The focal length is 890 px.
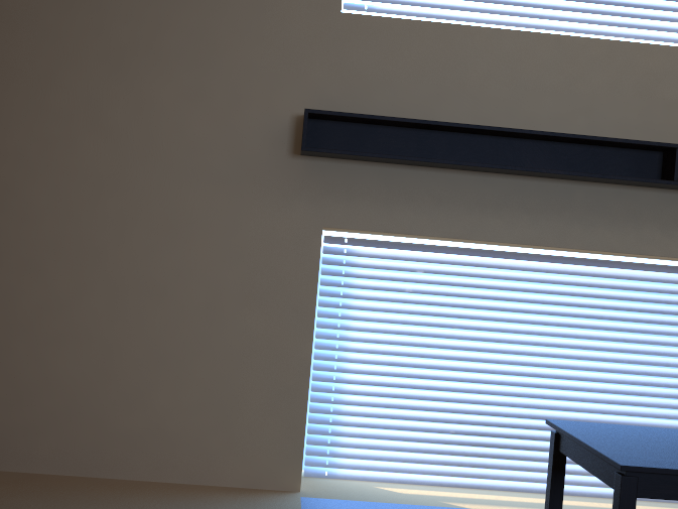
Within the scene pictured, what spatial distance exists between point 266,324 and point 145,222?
0.82m

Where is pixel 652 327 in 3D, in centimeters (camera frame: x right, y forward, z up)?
(182, 519, -42)

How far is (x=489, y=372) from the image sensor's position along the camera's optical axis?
5.10 meters

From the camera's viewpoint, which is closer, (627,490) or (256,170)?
(627,490)

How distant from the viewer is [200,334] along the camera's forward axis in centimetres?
466

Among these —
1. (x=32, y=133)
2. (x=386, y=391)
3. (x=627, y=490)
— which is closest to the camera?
(x=627, y=490)

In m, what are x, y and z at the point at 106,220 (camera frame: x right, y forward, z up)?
(-1.21, 4.64, 0.18)

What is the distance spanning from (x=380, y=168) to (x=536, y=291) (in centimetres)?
120

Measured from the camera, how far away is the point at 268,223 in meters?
4.69

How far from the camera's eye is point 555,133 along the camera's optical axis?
457cm

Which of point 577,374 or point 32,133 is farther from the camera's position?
point 577,374

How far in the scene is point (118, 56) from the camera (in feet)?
15.3

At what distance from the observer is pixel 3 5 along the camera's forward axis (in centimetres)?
462

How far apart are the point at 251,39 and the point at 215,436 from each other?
2089mm

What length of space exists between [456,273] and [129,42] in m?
2.19

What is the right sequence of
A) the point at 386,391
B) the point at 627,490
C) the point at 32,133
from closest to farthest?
the point at 627,490, the point at 32,133, the point at 386,391

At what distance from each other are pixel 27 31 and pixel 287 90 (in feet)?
4.51

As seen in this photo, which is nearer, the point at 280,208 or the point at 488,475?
the point at 280,208

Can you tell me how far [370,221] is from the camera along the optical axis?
4721 millimetres

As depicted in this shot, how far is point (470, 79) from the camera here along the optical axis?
4757mm

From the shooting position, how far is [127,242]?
4.65 metres

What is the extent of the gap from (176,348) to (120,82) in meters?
1.42

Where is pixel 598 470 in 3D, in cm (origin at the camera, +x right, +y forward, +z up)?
(98, 337, -81)
